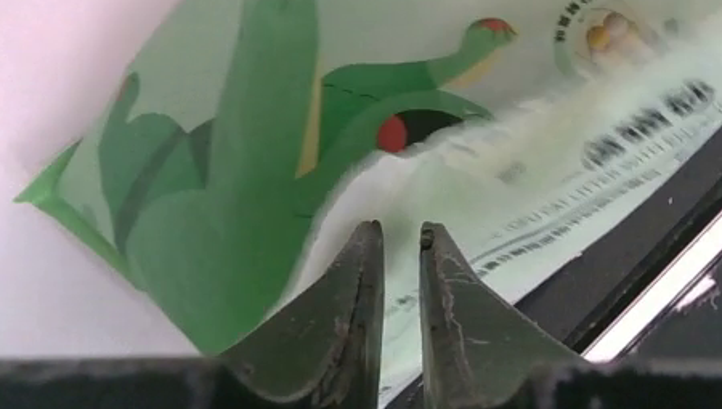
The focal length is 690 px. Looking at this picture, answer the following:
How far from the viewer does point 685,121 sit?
0.592ft

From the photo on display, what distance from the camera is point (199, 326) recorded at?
274mm

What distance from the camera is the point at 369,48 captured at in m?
0.224

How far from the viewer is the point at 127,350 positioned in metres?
0.340

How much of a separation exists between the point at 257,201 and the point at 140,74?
0.070m

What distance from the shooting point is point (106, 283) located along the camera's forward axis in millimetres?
337

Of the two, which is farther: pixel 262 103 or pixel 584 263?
pixel 584 263

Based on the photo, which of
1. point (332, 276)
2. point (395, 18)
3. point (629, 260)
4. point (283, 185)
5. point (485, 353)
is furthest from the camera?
point (629, 260)

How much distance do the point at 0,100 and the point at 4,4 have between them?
0.148ft

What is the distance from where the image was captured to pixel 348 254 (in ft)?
0.396

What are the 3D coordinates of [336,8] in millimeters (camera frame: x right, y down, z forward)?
(-8, -63, 219)

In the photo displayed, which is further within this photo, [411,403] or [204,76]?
[411,403]

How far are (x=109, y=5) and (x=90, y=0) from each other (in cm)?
1.0

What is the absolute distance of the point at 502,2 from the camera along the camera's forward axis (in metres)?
0.211

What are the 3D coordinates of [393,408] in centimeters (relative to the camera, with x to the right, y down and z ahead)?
(1.5, 8.9, 30.8)

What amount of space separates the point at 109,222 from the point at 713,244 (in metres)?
0.239

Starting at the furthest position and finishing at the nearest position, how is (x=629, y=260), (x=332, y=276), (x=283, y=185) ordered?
1. (x=629, y=260)
2. (x=283, y=185)
3. (x=332, y=276)

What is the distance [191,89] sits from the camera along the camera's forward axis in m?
0.251

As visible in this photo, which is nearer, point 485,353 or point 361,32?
point 485,353

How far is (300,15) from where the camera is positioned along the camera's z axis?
22.4cm

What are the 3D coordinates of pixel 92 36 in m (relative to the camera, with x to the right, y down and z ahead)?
(-0.122, -0.077, 0.317)

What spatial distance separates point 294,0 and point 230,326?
123mm

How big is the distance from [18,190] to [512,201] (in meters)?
0.263
